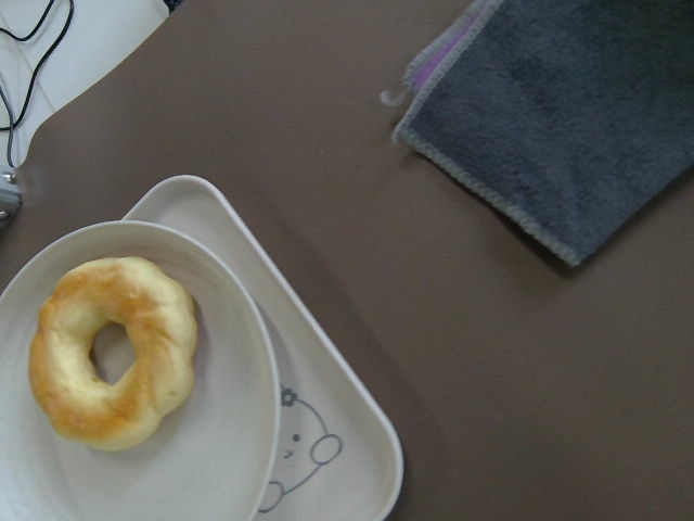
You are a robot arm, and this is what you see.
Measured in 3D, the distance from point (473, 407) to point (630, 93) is 158 mm.
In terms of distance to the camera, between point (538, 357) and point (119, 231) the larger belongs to point (119, 231).
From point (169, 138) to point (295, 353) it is 157 mm.
